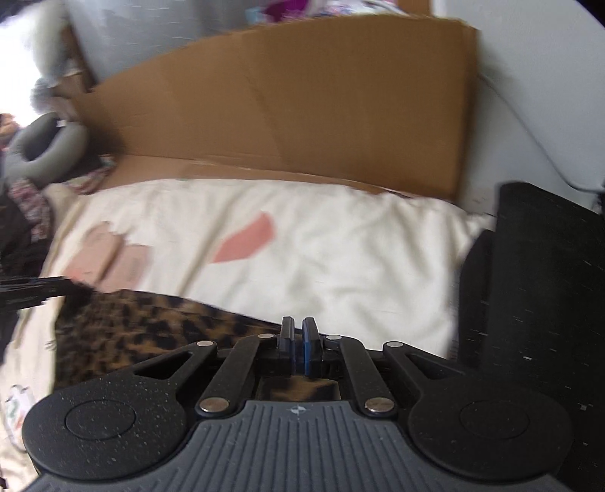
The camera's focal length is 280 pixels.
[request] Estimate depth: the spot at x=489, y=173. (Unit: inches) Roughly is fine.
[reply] roughly 10 in
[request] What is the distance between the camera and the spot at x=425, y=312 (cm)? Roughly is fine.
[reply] roughly 21 cm
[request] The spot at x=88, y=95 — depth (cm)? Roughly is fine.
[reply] roughly 45 cm
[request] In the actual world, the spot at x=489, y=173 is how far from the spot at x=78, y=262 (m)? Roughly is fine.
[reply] roughly 0.58 m
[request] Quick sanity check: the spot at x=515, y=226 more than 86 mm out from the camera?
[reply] yes
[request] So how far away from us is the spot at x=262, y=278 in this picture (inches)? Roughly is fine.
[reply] roughly 11 in
